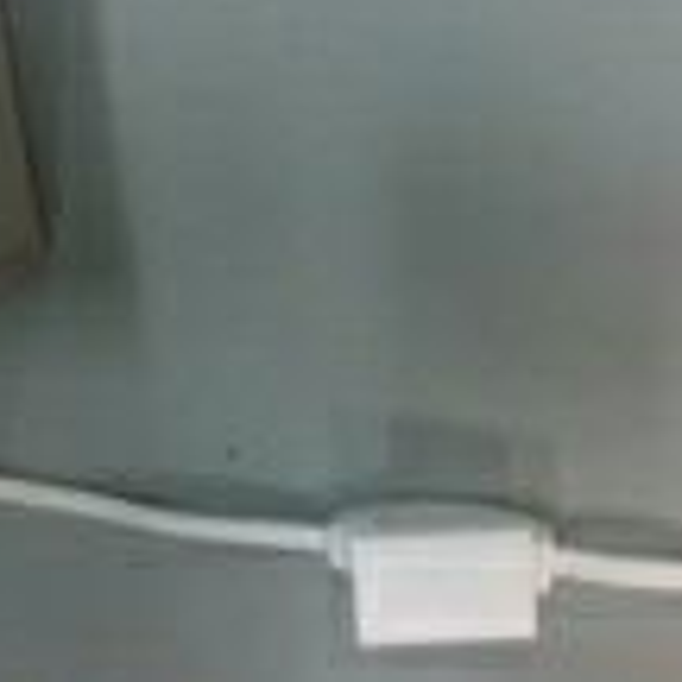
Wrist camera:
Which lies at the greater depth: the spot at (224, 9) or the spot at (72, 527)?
Looks like the spot at (72, 527).

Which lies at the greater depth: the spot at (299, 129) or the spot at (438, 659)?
Looks like the spot at (438, 659).

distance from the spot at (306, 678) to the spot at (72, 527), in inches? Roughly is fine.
It comes to 3 inches.

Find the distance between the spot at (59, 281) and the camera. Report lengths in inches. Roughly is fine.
The depth is 10 inches.

